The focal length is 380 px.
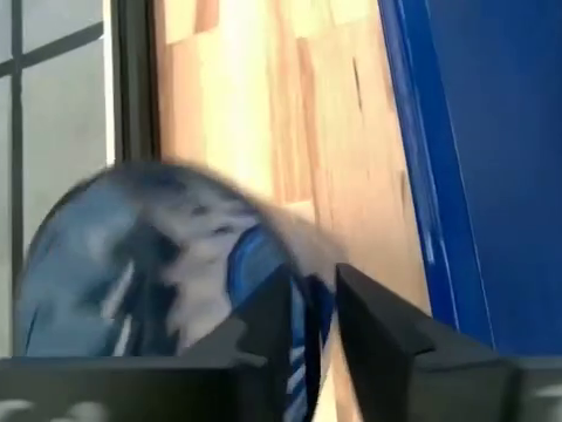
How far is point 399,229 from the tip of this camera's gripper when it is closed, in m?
0.075

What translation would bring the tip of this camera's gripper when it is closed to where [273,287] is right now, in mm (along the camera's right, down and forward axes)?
(-11, -3, -22)

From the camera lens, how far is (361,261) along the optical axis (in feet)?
0.570

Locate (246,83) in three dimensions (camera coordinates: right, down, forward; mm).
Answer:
(-18, -67, 201)

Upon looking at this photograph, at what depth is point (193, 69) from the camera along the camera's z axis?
0.214 m

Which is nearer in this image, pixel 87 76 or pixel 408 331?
pixel 408 331

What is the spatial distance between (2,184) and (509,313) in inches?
72.08

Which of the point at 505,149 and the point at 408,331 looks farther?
the point at 505,149

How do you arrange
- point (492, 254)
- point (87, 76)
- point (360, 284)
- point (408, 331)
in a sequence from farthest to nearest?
point (87, 76) > point (492, 254) > point (360, 284) > point (408, 331)

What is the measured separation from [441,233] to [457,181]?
0.90 inches

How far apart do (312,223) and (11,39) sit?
77.45 inches

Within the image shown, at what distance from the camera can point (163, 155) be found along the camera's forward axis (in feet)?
0.711

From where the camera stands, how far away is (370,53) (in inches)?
7.05

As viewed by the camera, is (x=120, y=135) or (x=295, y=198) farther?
(x=120, y=135)

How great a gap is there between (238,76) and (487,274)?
0.502 feet

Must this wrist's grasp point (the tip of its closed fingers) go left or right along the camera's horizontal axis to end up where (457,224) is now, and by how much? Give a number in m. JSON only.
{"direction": "right", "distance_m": 0.064}

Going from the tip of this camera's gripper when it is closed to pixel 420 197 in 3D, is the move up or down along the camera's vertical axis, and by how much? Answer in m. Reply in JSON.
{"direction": "up", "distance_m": 0.026}

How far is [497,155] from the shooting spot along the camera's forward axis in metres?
0.156

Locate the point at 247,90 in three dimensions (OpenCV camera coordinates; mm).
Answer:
(-18, -63, 201)

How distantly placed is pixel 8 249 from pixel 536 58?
1.775 metres

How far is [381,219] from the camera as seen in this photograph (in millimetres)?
172

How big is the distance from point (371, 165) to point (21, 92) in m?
1.799

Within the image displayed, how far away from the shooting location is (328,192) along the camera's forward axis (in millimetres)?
182

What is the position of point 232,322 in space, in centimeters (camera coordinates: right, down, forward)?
(-0.9, 2.1, 7.0)

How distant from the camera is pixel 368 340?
0.251 ft

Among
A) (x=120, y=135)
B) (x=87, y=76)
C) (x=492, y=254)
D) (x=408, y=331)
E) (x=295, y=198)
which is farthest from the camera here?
(x=87, y=76)

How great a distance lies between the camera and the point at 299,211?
18.6 cm
